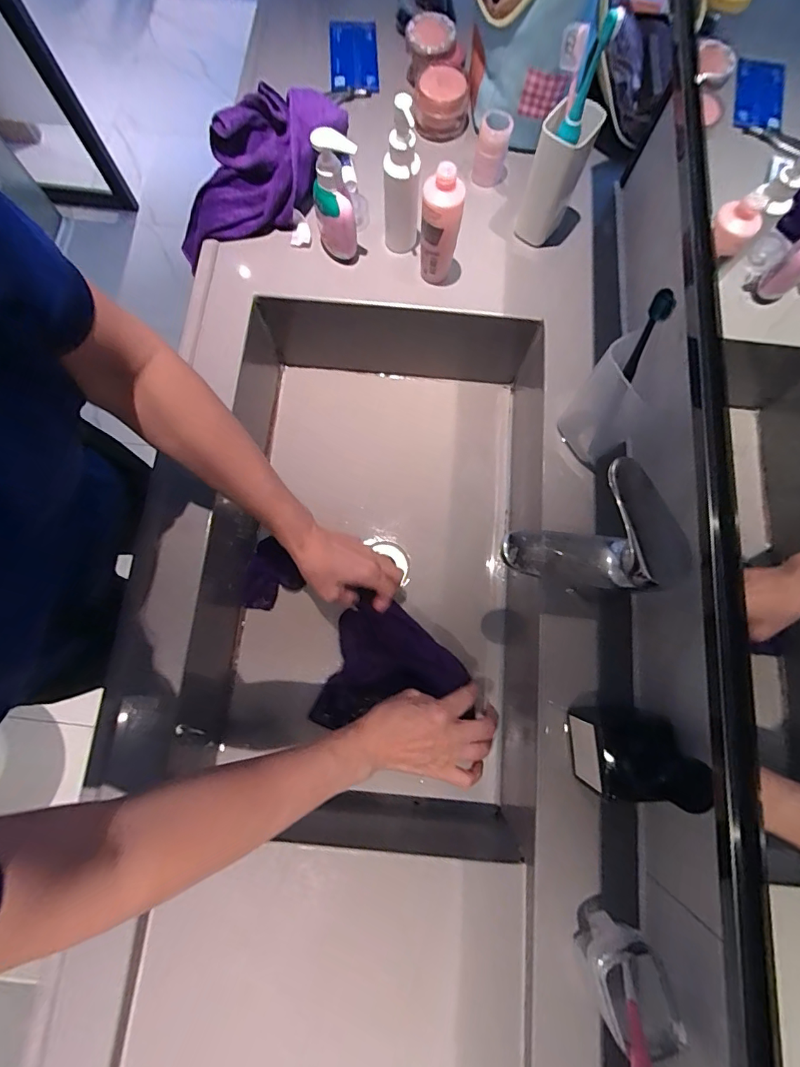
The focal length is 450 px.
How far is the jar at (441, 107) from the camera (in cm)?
59.9
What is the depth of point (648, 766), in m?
0.353
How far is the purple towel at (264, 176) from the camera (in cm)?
55.6
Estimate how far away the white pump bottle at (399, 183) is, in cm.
50.4
